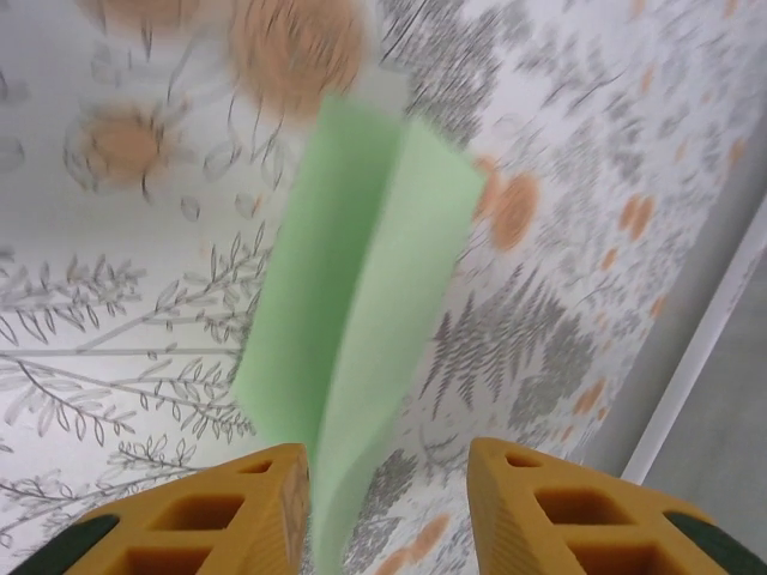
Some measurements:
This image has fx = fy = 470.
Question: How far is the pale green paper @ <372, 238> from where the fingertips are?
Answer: about 9.3 cm

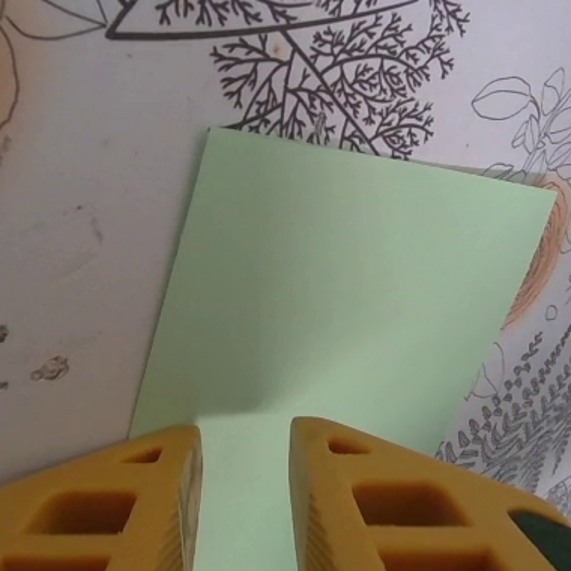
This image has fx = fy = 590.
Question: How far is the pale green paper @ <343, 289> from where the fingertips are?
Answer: about 3.1 cm

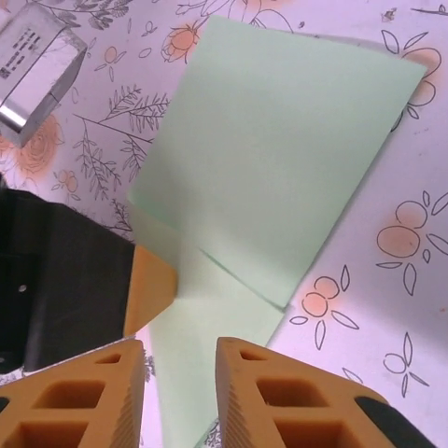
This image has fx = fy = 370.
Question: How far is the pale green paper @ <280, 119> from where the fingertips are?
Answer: about 10.5 cm

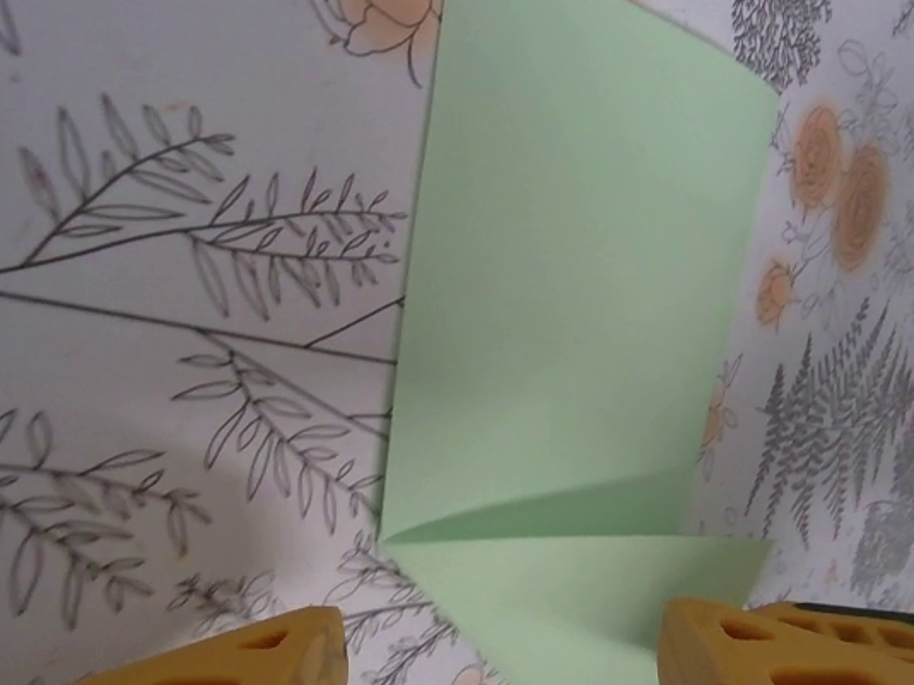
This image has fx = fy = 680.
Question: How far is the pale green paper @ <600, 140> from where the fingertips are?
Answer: about 9.0 cm

